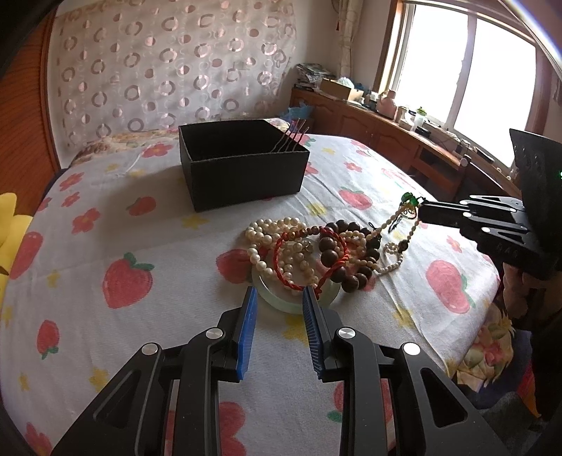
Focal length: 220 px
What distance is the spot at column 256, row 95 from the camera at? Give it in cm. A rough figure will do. 180 cm
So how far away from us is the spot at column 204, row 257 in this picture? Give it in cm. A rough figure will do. 17 cm
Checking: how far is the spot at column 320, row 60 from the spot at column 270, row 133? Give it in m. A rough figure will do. 2.39 m
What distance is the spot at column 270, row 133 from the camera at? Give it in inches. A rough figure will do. 11 in
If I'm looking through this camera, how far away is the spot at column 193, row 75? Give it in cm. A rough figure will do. 140 cm
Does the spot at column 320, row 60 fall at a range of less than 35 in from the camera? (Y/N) N
